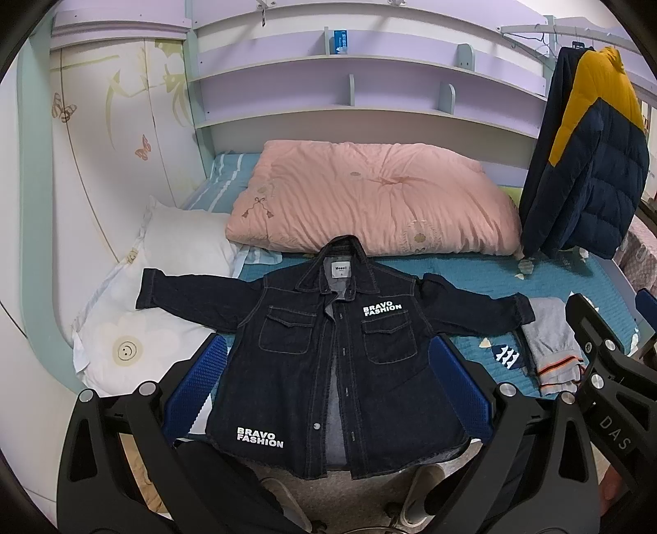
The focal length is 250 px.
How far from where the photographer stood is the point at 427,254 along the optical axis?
86.7cm

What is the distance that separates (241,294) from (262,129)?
3.018 ft

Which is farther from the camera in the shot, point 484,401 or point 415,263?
point 415,263

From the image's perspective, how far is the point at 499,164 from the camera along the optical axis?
3.992ft

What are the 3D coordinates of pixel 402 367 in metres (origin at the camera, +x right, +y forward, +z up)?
(0.173, 0.547, -0.246)

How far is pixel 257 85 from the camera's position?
970 millimetres

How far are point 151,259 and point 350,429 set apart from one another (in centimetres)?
75.1

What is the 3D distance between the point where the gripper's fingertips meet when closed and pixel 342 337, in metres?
0.49

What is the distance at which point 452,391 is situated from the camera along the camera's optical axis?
0.300 feet

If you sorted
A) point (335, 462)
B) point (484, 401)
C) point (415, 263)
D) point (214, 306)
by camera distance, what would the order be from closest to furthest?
point (484, 401) < point (335, 462) < point (214, 306) < point (415, 263)

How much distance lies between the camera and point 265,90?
99.3 centimetres

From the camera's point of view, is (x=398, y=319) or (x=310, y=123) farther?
(x=310, y=123)

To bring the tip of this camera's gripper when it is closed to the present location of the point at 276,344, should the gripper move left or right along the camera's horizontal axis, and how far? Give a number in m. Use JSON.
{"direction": "left", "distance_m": 0.126}

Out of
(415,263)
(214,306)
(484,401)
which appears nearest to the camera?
(484,401)

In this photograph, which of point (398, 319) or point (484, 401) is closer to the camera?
point (484, 401)

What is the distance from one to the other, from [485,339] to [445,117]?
1091mm

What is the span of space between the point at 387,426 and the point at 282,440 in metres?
0.22

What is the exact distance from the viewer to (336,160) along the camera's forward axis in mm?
902

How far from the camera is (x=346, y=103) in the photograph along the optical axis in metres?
1.04

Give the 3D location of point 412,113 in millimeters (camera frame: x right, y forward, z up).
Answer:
(411, 1054, 751)

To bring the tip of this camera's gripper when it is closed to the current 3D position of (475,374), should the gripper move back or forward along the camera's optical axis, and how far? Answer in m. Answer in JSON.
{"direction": "back", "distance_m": 0.049}

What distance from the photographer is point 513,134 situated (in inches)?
42.10

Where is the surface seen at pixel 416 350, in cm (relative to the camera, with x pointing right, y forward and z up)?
(21.3, 57.2, -21.3)

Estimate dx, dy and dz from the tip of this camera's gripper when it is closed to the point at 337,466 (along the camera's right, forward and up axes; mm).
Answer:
(16, 257, -373)

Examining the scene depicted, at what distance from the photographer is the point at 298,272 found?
72.6 centimetres

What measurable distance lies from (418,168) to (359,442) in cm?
86.6

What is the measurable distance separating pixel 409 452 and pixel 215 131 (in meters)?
1.54
